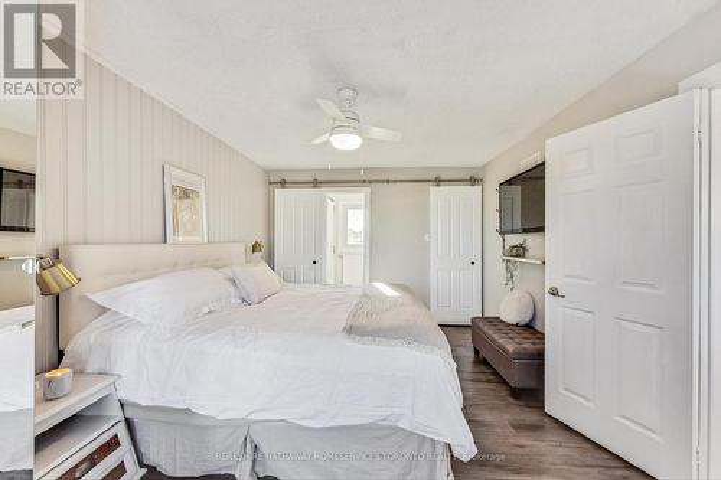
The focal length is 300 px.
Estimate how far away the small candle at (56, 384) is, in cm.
139.7
